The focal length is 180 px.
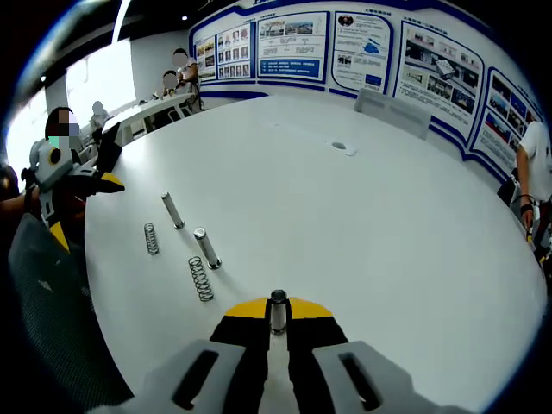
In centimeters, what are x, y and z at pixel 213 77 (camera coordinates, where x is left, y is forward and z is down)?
(134.2, 277.2, -276.0)

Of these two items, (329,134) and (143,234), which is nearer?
(143,234)

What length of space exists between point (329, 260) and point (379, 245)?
7.9 cm

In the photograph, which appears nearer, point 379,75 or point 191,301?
point 191,301

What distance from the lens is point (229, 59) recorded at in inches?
90.01

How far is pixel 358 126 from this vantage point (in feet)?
1.950

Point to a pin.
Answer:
[277,314]

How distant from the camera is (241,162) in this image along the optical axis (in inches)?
13.98

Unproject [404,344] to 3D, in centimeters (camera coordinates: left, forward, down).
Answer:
(-13.5, 12.1, 14.2)

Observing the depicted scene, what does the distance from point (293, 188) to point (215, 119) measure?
0.512m

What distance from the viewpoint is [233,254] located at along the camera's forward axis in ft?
0.676

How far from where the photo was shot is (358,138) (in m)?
0.493

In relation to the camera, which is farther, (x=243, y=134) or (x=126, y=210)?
(x=243, y=134)

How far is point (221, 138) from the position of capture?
452mm

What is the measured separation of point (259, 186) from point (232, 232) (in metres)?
0.101

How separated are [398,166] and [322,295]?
39.3 centimetres

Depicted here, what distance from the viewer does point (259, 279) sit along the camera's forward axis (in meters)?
0.185

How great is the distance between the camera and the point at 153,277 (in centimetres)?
17.4
